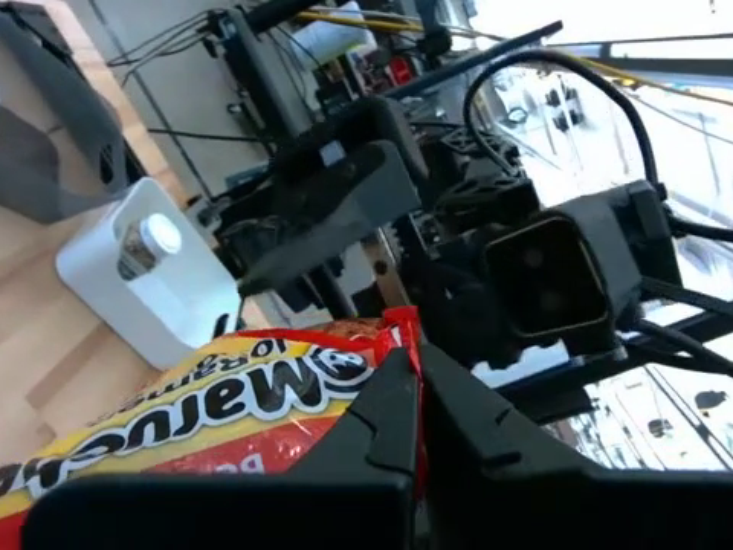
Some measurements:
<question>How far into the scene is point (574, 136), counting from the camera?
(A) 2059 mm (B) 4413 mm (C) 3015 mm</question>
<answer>(B)</answer>
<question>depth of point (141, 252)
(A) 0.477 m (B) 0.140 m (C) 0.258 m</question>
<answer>(A)</answer>
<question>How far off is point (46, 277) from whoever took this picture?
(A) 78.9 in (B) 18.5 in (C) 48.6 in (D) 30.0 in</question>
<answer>(B)</answer>
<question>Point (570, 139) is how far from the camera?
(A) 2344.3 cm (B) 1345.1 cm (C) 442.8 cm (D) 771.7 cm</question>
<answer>(C)</answer>
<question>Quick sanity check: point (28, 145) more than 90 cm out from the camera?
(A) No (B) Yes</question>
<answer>(A)</answer>
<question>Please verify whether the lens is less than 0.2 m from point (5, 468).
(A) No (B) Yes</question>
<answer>(A)</answer>
